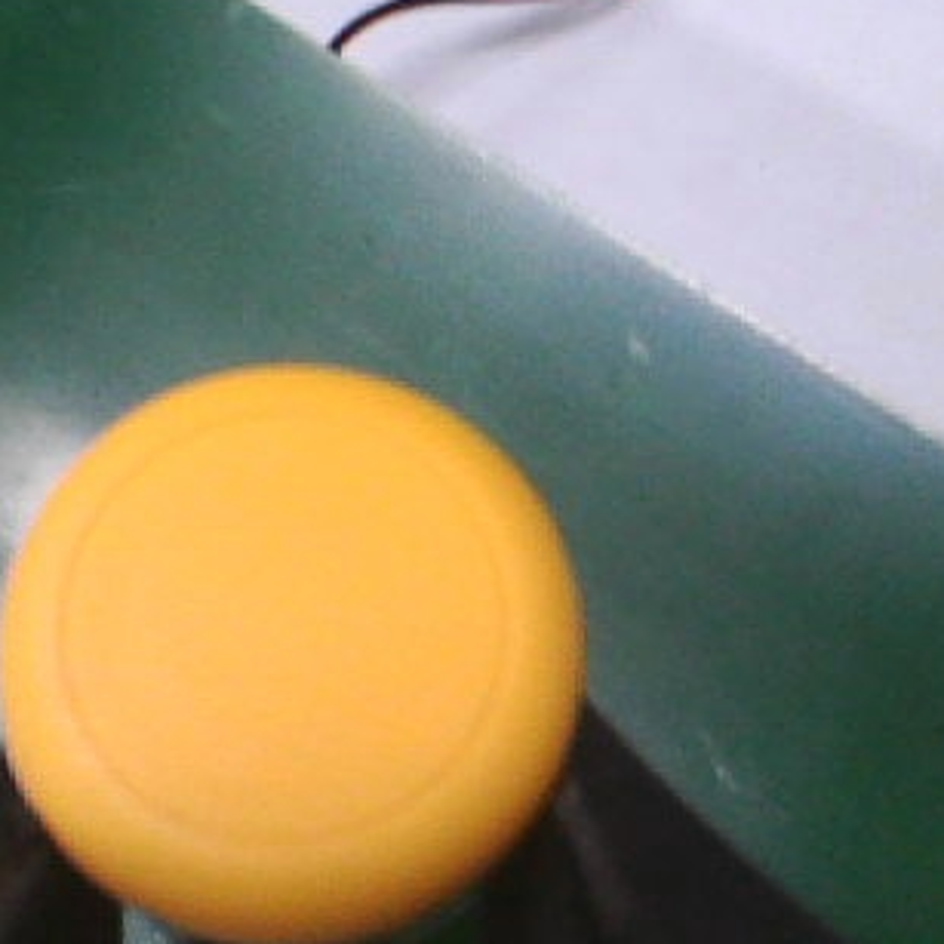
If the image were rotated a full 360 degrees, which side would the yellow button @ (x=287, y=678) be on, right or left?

Left

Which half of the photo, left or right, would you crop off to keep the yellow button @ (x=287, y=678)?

Right

